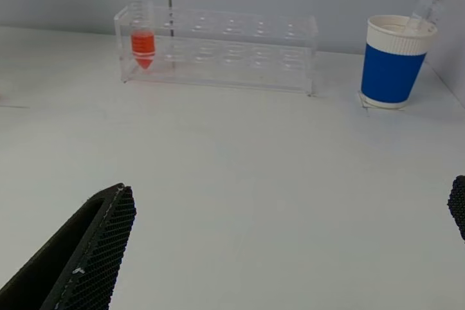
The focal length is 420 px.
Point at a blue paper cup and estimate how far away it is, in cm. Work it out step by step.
Pixel: (395, 48)
Endpoints: (393, 108), (403, 16)
Apparent span = √((403 − 393)² + (108 − 16)²) = 93 px
Real span ≈ 11.0 cm
Depth = focal length × real span ÷ apparent span = 420 × 11.0 ÷ 93 = 49.7 cm
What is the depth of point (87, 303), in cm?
9.1
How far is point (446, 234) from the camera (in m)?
0.333
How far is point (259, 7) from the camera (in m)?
0.635
